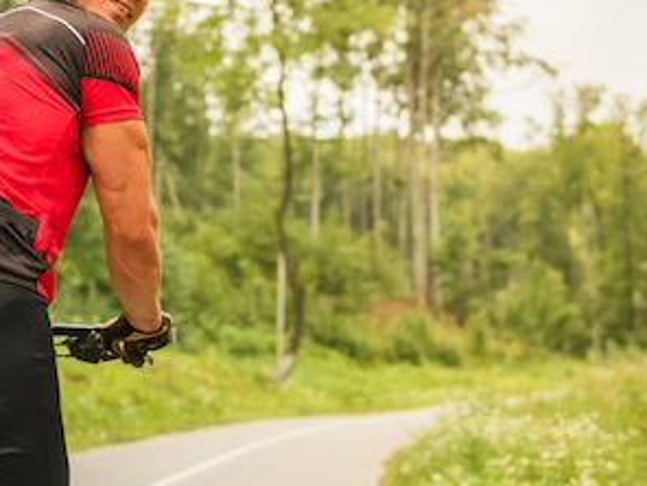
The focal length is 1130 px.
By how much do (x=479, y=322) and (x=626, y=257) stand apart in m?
19.5

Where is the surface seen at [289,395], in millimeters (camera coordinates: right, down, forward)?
(-856, 3774, 28111)

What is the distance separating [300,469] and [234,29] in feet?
55.5

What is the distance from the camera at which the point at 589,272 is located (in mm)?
63514

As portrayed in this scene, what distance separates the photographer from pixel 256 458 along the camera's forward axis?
14.1m

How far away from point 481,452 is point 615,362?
1433 cm

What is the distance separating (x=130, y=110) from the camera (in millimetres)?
2352

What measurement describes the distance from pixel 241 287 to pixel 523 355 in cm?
1311

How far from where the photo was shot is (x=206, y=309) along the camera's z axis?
33.0 m

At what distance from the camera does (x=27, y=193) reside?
2267mm

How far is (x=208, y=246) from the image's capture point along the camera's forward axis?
38.6m

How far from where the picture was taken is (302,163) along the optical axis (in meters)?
54.3

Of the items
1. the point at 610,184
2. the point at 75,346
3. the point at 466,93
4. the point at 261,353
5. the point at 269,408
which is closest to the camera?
the point at 75,346

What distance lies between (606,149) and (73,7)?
60246mm

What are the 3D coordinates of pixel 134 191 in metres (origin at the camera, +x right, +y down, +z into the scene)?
(-0.40, -0.11, 2.34)

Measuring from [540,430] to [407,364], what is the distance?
27094 millimetres

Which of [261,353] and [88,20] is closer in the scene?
[88,20]

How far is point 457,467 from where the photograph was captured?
974 cm

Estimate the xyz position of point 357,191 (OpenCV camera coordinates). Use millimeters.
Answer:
(2248, -3484, 76696)

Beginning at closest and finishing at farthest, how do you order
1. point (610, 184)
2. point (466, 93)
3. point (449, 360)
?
point (449, 360), point (466, 93), point (610, 184)

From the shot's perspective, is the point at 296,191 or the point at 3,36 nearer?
the point at 3,36

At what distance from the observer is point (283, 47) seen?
2785cm
